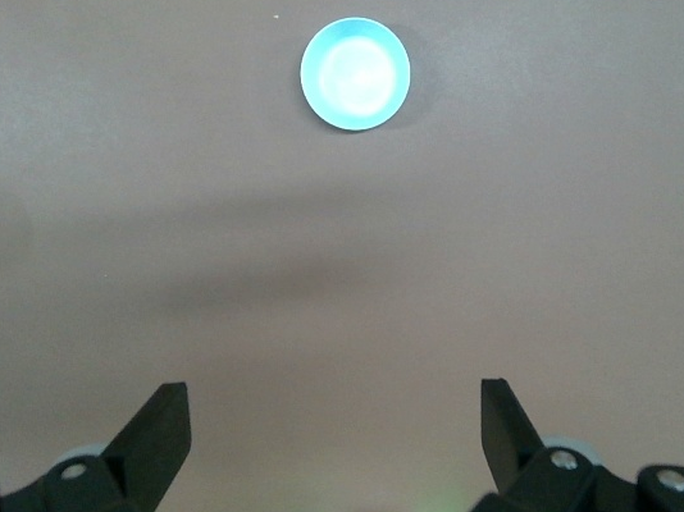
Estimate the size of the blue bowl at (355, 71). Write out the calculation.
Real size ≈ 12.6 cm
Edge pixels: (355, 18), (355, 129)
Apparent size = 129 − 18 = 111 px
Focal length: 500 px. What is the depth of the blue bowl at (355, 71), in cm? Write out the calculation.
Distance = focal length × real size / apparent size = 500 × 12.6 / 111 = 56.8 cm
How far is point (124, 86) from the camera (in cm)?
59.1
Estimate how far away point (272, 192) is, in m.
0.611
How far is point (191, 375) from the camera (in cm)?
65.4
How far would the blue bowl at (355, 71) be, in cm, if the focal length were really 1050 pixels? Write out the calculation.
Distance = focal length × real size / apparent size = 1050 × 12.6 / 111 = 119.2 cm
